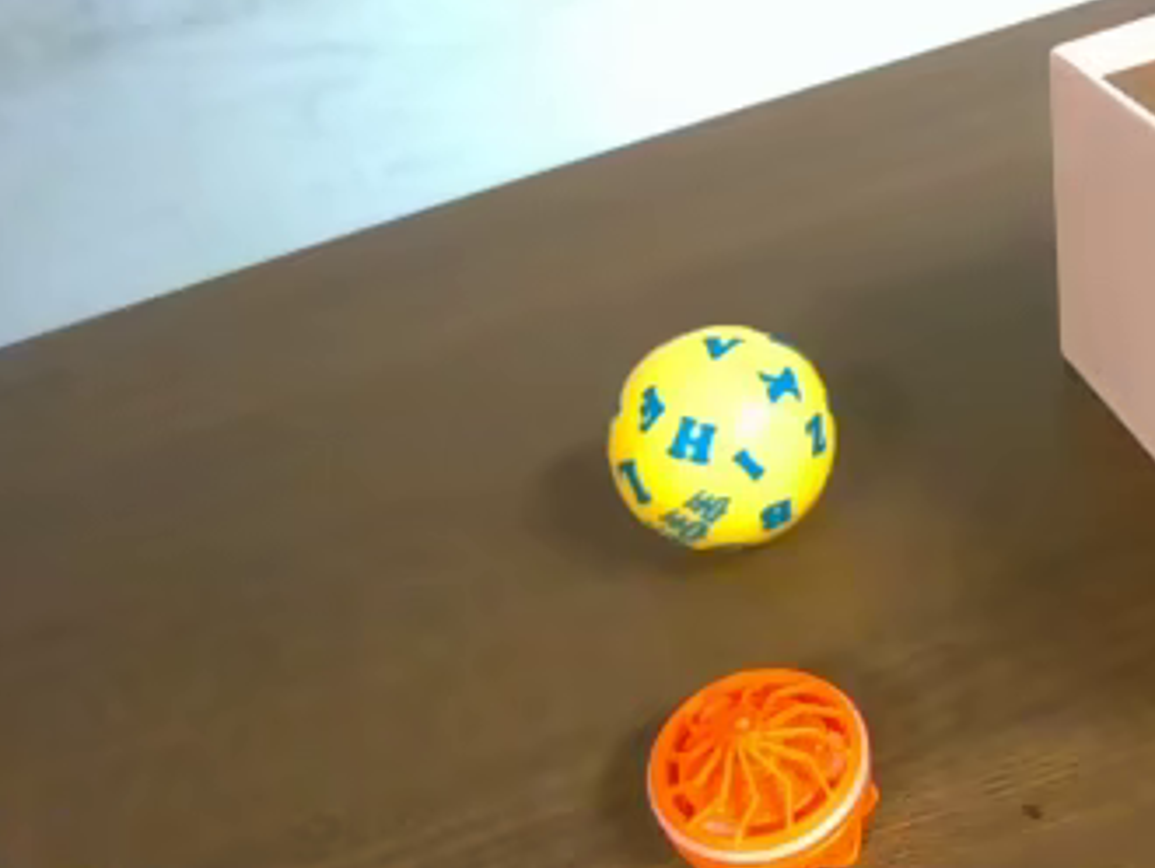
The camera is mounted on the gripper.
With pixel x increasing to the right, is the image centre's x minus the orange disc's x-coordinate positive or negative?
Negative.
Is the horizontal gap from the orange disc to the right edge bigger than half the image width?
No.
